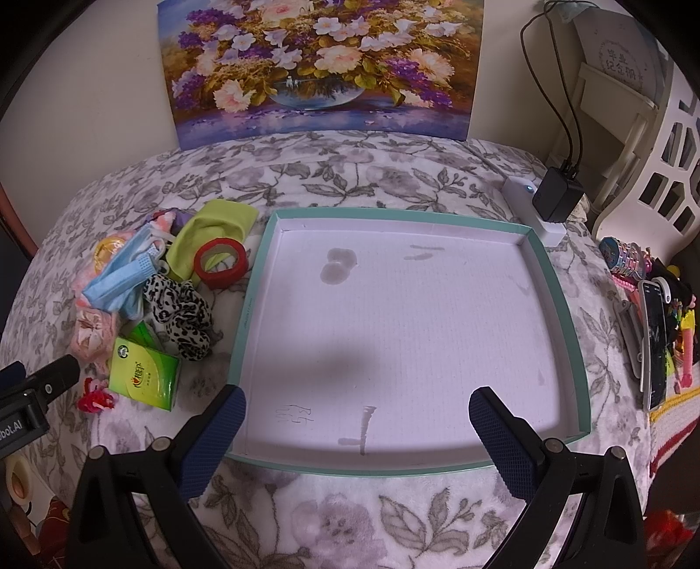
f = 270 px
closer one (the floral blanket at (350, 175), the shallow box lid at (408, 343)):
shallow box lid
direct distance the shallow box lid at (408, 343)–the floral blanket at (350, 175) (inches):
9.7
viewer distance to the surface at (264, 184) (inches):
12.9
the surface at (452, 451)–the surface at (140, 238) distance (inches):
12.6
